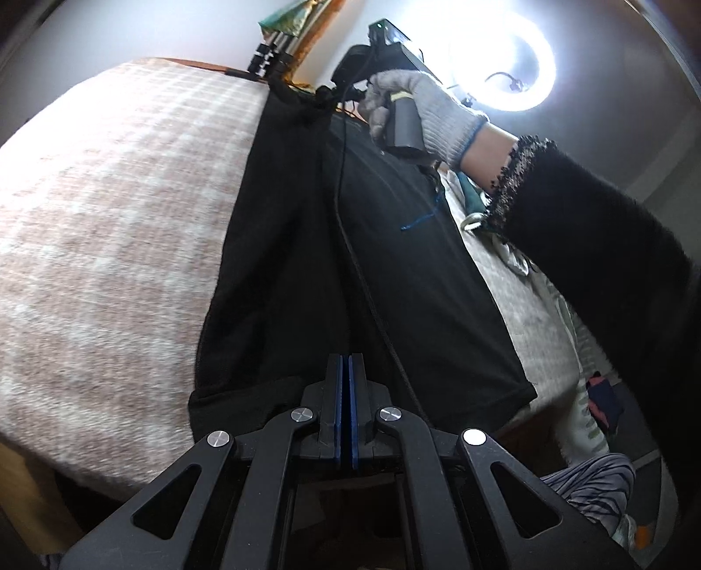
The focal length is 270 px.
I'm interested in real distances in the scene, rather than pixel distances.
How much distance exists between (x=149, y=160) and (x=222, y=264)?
0.404 ft

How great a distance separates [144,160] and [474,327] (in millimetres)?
335

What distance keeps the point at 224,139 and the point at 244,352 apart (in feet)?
0.69

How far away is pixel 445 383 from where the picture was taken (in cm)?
18.4

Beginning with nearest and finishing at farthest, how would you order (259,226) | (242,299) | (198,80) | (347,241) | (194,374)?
1. (194,374)
2. (242,299)
3. (259,226)
4. (347,241)
5. (198,80)

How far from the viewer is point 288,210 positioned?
0.645ft

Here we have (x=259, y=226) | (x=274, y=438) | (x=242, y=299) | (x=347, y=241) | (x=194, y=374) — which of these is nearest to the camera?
(x=274, y=438)

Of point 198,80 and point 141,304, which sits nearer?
point 141,304

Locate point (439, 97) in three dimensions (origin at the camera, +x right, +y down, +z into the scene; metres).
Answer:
(0.082, -0.163, 0.177)

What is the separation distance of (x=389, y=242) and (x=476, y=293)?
0.13 m

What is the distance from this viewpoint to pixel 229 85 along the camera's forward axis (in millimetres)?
309

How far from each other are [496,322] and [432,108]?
240mm

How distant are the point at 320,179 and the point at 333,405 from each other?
216 mm

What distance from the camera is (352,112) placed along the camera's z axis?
18.46 inches

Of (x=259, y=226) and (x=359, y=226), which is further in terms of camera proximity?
(x=359, y=226)

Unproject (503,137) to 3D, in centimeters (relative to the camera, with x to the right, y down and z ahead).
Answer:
(12.7, -11.9, 16.0)

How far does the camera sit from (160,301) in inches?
4.41

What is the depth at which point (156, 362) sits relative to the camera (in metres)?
0.10

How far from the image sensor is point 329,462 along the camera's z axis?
0.06 m

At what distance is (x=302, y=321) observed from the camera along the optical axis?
0.514ft

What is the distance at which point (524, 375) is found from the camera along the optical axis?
0.824 ft

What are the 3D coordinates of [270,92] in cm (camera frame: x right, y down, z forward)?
(-12.1, -31.9, 34.2)
